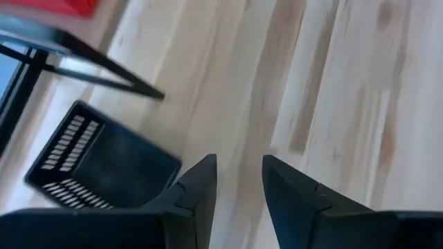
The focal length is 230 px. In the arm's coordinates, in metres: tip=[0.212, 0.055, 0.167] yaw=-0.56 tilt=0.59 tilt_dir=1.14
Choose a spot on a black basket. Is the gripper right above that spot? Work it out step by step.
Black basket: at (104, 169)
Spot straight below the gripper: (244, 174)
Error right in the picture ≈ -0.191 m
Error up in the picture ≈ 0.008 m
Picture right, in the arm's axes = (cos(yaw), sin(yaw)) = (cos(-0.56), sin(-0.56)) = (0.847, -0.531)
Picture up, in the arm's axes = (-sin(yaw), cos(yaw)) = (0.531, 0.847)
Move = error right * picture right + error up * picture up = -0.191 * (0.847, -0.531) + 0.008 * (0.531, 0.847) = (-0.158, 0.108) m
Target = tip + move = (0.212, 0.055) + (-0.158, 0.108) = (0.054, 0.163) m
Length of the move = sqrt((-0.158)^2 + 0.108^2) = 0.191 m
Lined up (within 0.02 m)? 0.191 >= 0.02, so no
